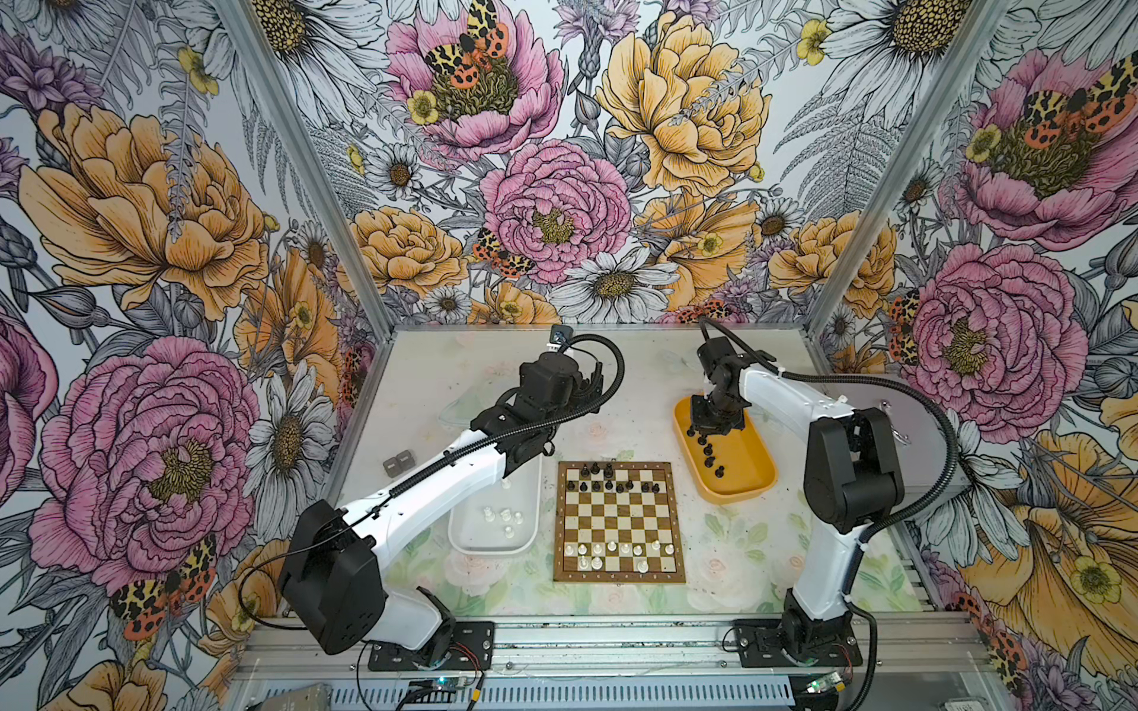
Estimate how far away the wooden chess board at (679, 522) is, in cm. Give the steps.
Edge pixels: (671, 462), (687, 582)
True size ~ 23.5 cm
Apparent size = sqrt((687 - 671)**2 + (582 - 462)**2) = 121 px
Focal length ~ 450 px
Distance from the camera = focal length * true size / apparent size = 450 * 23.5 / 121 = 87.4 cm
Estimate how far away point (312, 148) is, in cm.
90.5
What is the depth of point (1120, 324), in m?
0.573
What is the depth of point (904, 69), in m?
0.819
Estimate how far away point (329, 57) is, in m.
0.801
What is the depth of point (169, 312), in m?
0.619
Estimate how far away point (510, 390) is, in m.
0.625
